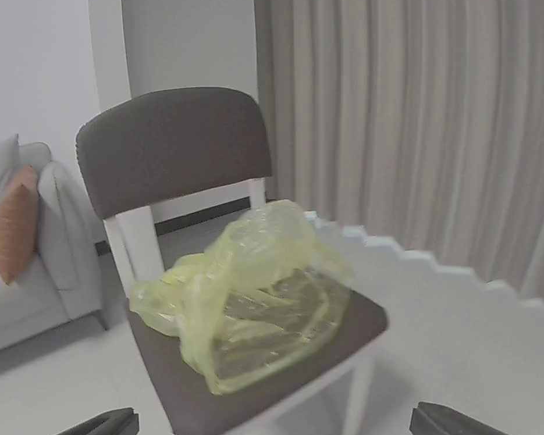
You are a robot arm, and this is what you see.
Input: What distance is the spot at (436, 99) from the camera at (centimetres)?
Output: around 127.6 cm
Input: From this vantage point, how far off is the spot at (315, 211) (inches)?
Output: around 80.7 in
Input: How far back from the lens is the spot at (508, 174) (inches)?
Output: around 42.0 in
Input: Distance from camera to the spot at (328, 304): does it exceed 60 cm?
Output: nope
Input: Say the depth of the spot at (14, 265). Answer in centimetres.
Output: around 71.4 cm
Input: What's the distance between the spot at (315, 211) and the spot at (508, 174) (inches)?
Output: around 47.6 in
